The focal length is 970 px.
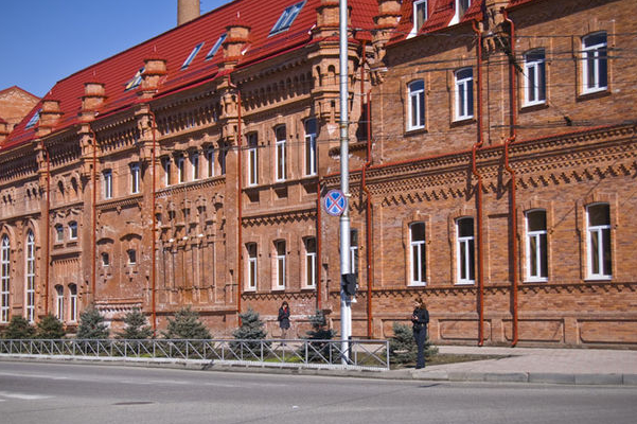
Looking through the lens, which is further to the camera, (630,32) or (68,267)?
(68,267)

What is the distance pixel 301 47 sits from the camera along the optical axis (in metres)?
34.6

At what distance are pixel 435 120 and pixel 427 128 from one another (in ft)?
1.32

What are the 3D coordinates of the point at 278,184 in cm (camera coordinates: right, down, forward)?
(-153, -102, 3683)

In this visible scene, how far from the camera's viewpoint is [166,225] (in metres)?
43.0

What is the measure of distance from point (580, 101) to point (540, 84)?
1.69m

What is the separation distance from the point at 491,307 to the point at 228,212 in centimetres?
1433

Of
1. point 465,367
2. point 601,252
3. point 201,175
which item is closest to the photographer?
point 465,367

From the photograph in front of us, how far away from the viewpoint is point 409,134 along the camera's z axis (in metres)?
31.2

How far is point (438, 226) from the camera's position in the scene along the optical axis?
3002 cm

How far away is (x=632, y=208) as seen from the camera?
80.2ft

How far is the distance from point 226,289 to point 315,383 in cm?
1864

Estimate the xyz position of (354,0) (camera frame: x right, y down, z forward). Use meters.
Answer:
(1.34, -7.88, 36.23)

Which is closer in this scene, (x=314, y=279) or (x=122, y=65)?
(x=314, y=279)

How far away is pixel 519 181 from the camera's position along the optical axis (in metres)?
27.4

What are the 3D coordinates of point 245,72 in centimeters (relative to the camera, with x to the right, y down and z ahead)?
(-283, -540, 3763)

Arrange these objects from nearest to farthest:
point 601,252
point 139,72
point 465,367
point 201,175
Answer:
1. point 465,367
2. point 601,252
3. point 201,175
4. point 139,72

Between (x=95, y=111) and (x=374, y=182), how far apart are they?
21.6 metres

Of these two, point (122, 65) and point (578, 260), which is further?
point (122, 65)

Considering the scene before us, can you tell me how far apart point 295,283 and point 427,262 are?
282 inches

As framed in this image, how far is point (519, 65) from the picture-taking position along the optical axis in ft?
90.6

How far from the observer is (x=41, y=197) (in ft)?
177

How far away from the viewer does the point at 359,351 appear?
2468 cm
